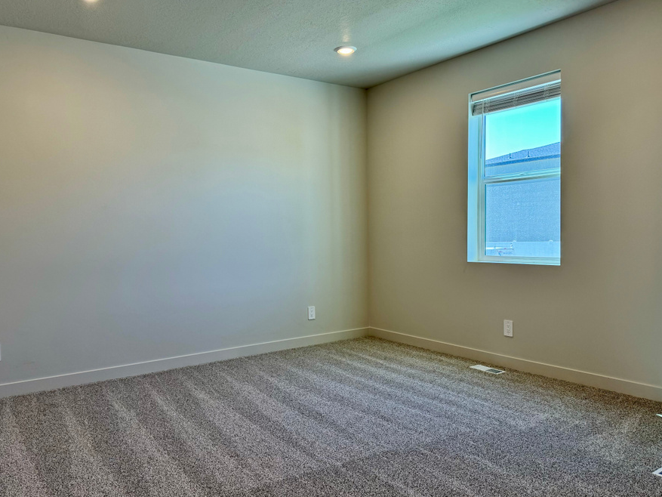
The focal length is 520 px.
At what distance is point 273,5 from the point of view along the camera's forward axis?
3.09 meters

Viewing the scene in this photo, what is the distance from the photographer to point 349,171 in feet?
16.2

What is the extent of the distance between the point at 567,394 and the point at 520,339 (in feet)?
2.04

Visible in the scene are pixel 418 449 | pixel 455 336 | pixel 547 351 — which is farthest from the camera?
pixel 455 336

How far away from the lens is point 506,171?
3.91 m

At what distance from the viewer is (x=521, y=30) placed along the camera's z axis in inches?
141

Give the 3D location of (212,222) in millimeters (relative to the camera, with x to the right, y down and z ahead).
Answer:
(-941, -206, 4117)

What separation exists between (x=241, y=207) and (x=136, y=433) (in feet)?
6.91

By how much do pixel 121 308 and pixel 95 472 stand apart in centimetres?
172

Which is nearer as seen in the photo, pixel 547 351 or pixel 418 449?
pixel 418 449

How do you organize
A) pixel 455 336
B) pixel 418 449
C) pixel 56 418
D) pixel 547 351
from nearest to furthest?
1. pixel 418 449
2. pixel 56 418
3. pixel 547 351
4. pixel 455 336

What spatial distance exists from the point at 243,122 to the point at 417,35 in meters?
1.53

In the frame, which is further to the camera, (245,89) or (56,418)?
(245,89)

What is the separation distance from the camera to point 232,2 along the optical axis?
3037 mm

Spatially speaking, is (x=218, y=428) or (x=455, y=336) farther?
(x=455, y=336)

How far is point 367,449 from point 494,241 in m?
2.19

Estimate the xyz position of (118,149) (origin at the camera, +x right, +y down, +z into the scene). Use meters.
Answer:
(-1.52, -0.70, 3.70)

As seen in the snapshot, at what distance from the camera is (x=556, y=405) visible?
300 cm

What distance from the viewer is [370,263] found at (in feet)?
16.6

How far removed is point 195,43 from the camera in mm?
3668

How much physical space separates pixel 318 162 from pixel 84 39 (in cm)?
206

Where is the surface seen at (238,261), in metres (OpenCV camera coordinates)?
(-0.76, 0.11, 4.25)

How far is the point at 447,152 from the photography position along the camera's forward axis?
424cm
